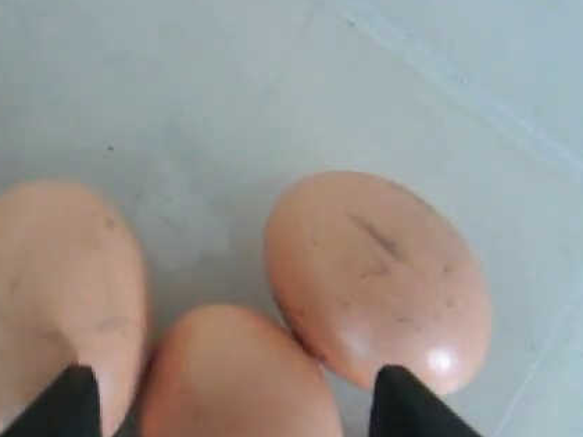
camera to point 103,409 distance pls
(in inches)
around 5.0 in
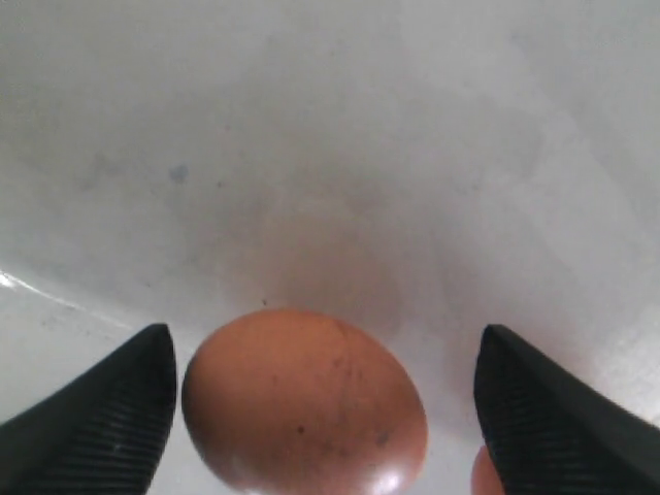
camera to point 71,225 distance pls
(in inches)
around 4.9 in
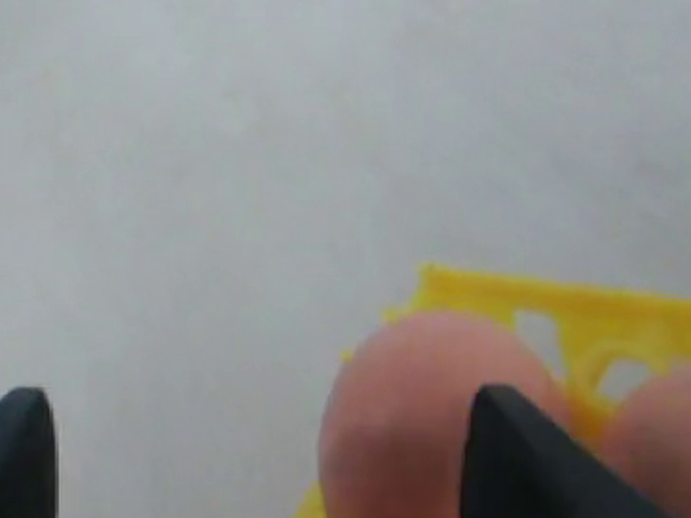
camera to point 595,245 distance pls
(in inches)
around 9.6 in
